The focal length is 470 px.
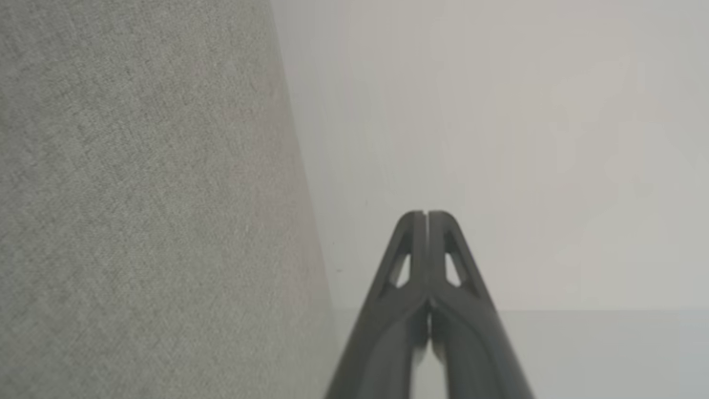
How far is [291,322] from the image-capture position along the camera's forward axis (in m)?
0.38

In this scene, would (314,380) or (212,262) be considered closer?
(212,262)

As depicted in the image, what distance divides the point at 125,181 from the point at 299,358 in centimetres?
24.2

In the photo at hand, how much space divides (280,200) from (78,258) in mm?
177

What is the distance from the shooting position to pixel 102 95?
191mm

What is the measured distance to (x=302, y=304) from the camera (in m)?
0.41

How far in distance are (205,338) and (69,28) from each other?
16.2 centimetres

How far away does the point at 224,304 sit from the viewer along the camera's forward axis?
28.1 cm

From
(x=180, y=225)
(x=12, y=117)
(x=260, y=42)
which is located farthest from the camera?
(x=260, y=42)

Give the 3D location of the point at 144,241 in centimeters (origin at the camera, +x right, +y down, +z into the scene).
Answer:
(-8.8, 1.7, 21.7)

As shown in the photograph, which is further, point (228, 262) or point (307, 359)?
point (307, 359)

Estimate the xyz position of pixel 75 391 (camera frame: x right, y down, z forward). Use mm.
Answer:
(-99, 68, 189)

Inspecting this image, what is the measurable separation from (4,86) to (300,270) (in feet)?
0.88

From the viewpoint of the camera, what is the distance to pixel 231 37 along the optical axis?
0.29 m

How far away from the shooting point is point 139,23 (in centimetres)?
21.0

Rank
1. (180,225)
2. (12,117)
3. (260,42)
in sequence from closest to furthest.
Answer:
(12,117) < (180,225) < (260,42)

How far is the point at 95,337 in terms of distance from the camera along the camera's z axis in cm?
19.5

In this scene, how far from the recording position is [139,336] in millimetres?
218

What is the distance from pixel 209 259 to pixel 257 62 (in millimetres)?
138

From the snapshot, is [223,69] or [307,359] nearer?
[223,69]

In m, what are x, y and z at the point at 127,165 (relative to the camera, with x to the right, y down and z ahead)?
(-0.092, -0.014, 0.206)

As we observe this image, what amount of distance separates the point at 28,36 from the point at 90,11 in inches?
1.16

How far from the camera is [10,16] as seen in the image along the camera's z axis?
15.5 centimetres
